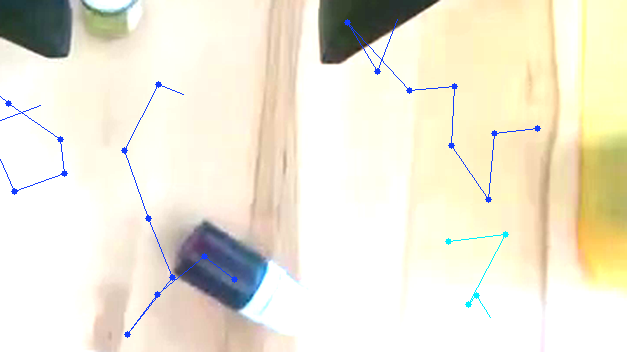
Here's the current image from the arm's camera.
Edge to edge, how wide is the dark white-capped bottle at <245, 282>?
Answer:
0.018 m
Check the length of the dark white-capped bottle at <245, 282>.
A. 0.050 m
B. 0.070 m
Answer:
A
